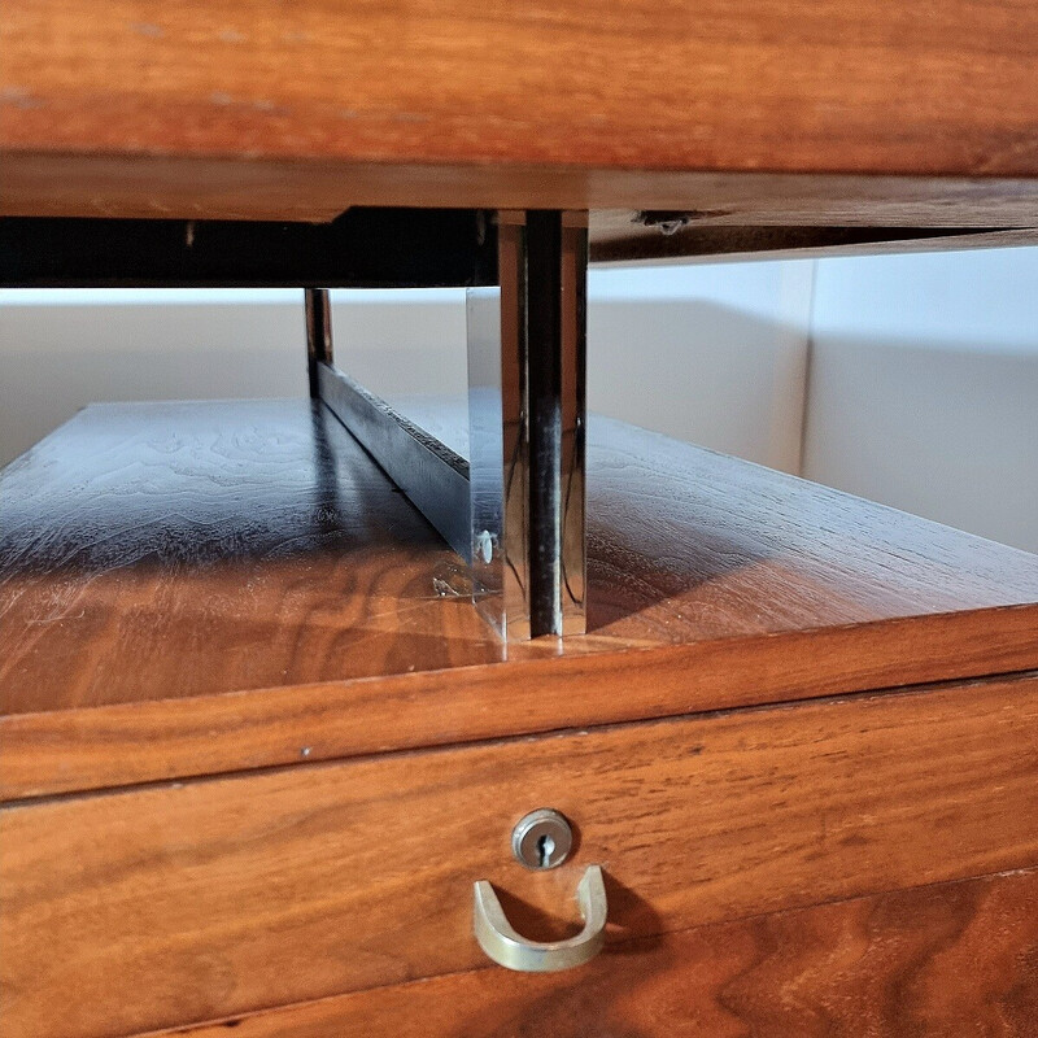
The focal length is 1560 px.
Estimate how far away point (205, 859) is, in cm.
45.9
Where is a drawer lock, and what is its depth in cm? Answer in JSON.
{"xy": [541, 840], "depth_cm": 48.4}
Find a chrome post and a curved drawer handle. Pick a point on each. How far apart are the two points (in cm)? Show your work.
Chrome post: at (530, 428), depth: about 49.6 cm
Curved drawer handle: at (550, 950), depth: about 46.1 cm
Offset in the image plane: about 15.6 cm
Depth offset = 49.6 - 46.1 = 3.5 cm
Distance = sqrt(offset in the image plane^2 + depth offset^2) = sqrt(15.6^2 + 3.5^2) = 16.0 cm
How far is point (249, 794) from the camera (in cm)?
45.8
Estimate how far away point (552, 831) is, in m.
0.482
